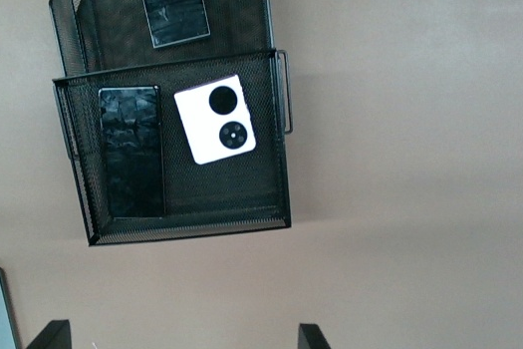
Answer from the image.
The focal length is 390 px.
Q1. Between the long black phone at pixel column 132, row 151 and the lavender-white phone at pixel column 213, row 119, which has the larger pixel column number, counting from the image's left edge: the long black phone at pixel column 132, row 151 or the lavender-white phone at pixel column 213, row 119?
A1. The lavender-white phone.

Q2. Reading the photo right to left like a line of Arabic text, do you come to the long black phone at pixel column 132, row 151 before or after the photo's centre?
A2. After.

